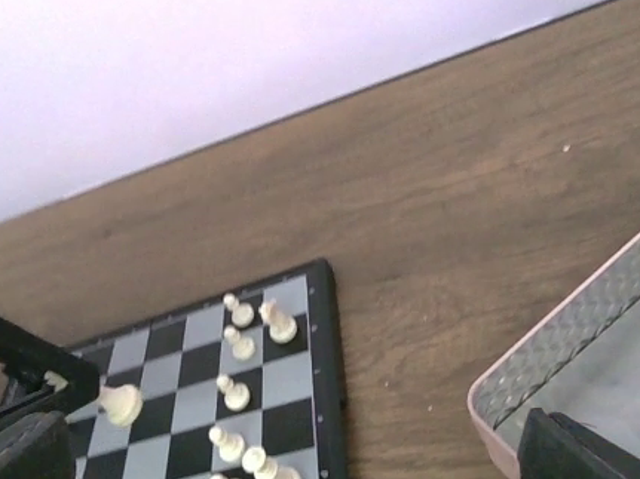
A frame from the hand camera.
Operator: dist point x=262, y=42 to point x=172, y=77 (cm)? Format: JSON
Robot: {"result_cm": 10.4}
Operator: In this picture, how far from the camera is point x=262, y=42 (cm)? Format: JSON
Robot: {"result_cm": 57.3}
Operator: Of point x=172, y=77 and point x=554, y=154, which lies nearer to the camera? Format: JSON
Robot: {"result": "point x=554, y=154"}
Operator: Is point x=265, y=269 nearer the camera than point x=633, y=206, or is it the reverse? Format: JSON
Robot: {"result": "point x=633, y=206"}
